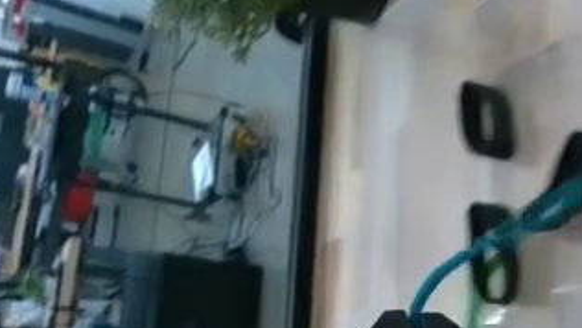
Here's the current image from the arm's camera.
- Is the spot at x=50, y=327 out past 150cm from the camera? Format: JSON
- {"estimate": true}
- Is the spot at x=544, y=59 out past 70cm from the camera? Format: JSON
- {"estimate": false}
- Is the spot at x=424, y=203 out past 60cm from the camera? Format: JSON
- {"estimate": false}
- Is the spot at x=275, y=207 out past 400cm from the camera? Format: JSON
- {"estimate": false}
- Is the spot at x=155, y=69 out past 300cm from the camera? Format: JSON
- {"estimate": true}
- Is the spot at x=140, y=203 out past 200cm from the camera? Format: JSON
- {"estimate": true}
